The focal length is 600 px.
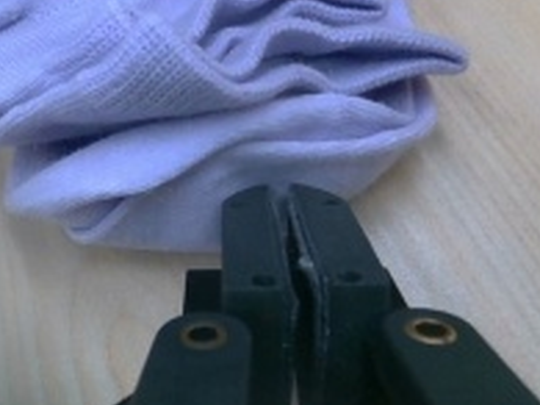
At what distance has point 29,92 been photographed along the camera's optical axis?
0.089 m

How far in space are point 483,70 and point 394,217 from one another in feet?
0.137

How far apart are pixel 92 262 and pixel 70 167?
1.25 inches

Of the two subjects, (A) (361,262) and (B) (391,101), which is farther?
(B) (391,101)

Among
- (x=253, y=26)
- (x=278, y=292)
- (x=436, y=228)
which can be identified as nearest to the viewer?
(x=278, y=292)

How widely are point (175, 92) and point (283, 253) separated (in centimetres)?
2.9

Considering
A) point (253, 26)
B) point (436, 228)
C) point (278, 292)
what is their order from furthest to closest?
point (436, 228) → point (253, 26) → point (278, 292)

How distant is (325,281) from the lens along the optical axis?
7.2 centimetres

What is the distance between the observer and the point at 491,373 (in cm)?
6.2

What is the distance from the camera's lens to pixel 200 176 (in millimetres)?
93

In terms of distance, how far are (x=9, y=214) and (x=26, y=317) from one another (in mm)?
23

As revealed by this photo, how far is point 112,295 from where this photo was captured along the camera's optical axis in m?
0.113

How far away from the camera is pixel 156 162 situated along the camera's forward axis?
0.089 meters

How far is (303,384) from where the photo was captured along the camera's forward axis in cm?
7.7

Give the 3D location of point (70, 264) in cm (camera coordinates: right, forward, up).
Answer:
(-4.0, 11.7, -1.2)

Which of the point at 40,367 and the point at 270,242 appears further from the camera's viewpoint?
the point at 40,367

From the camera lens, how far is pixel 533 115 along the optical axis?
130 millimetres

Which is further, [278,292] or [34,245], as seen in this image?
[34,245]

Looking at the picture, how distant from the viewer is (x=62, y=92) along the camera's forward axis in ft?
0.284

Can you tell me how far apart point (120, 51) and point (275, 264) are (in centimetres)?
3.8

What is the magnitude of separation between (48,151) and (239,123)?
0.032 m

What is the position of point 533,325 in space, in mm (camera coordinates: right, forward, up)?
(46, 109, -22)

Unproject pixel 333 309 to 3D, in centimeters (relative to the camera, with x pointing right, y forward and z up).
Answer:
(0.7, 7.1, -1.2)
